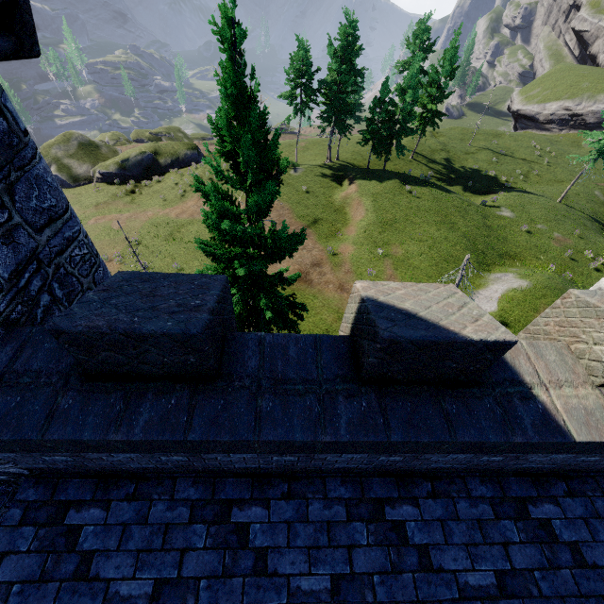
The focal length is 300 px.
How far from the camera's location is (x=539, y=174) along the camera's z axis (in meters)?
40.7

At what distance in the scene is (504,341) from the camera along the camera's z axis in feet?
9.50

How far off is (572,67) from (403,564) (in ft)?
280

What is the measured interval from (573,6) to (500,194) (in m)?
70.2

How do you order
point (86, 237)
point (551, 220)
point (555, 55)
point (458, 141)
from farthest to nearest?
point (555, 55) → point (458, 141) → point (551, 220) → point (86, 237)

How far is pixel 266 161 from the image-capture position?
7.79 m

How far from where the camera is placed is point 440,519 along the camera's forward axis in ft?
13.7

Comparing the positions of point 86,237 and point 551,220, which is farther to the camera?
point 551,220

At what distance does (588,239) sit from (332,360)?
36.9 m

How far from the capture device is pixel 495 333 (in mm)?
2941

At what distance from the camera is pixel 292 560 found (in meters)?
3.79

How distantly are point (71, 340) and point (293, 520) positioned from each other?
11.5 ft

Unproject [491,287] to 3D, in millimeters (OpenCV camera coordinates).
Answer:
(13266, -1026, 21172)

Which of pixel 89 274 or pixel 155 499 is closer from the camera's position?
pixel 155 499

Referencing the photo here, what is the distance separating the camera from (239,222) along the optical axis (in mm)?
8500

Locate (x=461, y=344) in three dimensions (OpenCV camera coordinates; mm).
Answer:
(1539, 413, 2906)

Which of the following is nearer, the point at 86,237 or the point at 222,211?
the point at 86,237

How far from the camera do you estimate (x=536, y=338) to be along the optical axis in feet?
15.3

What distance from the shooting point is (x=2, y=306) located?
3592 mm

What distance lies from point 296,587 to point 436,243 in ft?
83.8

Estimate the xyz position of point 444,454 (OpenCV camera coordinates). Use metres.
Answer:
(1.72, 1.84, 3.65)

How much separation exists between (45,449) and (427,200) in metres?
32.2

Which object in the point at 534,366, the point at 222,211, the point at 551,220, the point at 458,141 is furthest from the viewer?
the point at 458,141
